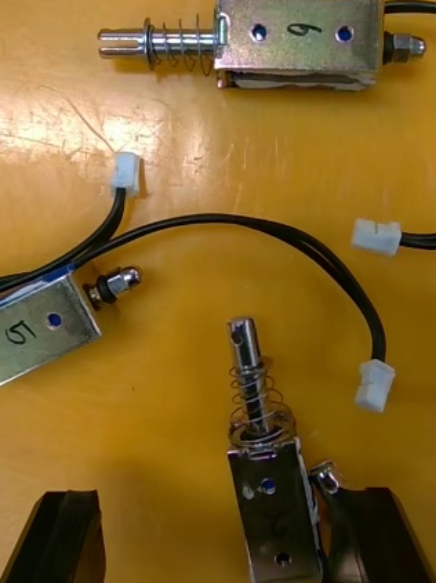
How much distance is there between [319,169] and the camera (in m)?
0.11

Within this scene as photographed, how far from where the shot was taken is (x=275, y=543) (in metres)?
0.11

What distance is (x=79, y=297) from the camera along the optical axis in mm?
100

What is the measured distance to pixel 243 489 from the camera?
10.5cm

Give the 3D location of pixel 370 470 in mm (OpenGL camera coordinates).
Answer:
(33, -38, -119)

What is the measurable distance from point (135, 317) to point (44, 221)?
2.8cm

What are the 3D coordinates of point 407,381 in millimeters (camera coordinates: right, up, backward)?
(40, -19, -115)

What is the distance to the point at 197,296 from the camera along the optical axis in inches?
4.51

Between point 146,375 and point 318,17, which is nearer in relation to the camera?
point 318,17

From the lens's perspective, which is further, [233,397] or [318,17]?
[233,397]

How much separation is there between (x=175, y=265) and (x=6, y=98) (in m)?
0.05

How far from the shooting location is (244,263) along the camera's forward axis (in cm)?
11.3

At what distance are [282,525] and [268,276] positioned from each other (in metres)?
0.05

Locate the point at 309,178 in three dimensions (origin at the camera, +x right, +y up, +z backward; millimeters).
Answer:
(19, 23, -110)

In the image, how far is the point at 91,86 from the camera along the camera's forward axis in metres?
0.11

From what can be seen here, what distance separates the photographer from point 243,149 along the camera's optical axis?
0.11 meters

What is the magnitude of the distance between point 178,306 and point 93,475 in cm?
4.2

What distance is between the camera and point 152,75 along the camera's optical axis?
10.8 centimetres

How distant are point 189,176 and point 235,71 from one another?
24mm

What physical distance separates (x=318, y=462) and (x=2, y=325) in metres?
0.07
